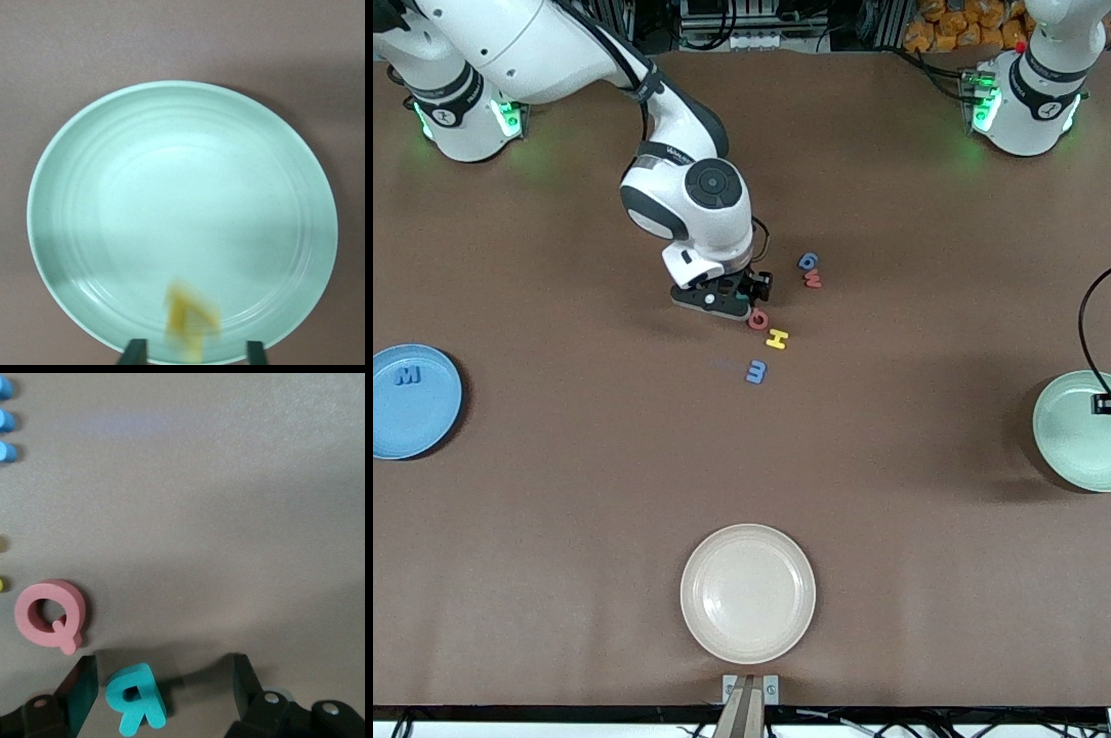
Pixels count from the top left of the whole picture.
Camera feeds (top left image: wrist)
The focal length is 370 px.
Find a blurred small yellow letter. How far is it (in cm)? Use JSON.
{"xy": [191, 320], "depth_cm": 28.2}
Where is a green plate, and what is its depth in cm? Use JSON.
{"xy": [102, 170], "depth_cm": 24.1}
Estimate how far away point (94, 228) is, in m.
0.257
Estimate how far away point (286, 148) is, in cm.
21.9
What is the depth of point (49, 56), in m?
0.222
